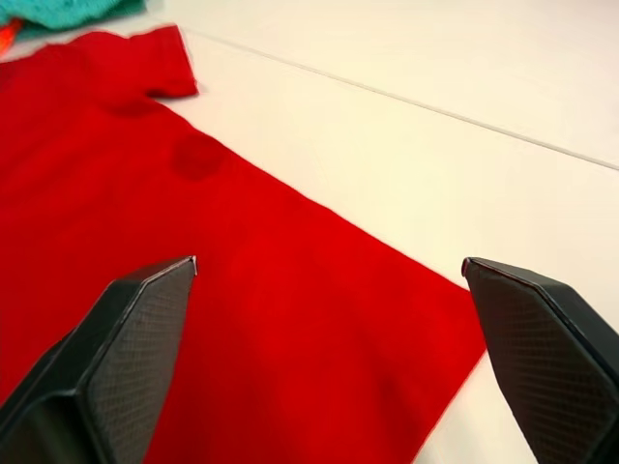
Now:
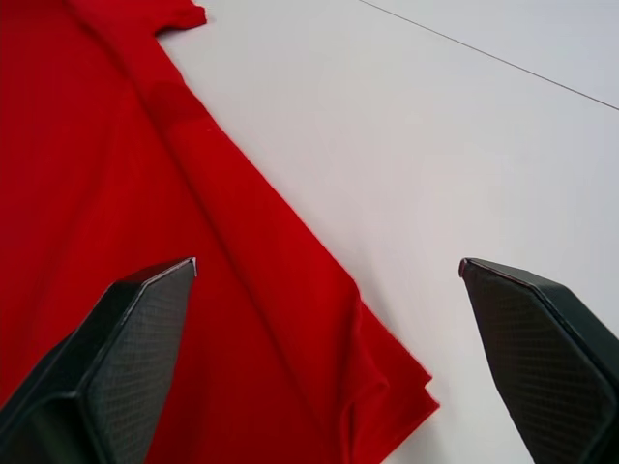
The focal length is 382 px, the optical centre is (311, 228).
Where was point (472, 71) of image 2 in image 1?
[376, 110]
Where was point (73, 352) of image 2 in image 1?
on the gripper
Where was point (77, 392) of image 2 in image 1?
on the gripper
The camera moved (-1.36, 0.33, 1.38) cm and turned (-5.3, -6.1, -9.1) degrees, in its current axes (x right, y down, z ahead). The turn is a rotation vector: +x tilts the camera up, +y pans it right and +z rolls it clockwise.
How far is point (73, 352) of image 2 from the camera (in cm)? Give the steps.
Match in image 1: it moves with the camera, so can't triangulate
Estimated depth ≈ 5.9 cm
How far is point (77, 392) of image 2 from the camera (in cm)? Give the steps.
Match in image 1: it moves with the camera, so can't triangulate
Estimated depth ≈ 5.3 cm
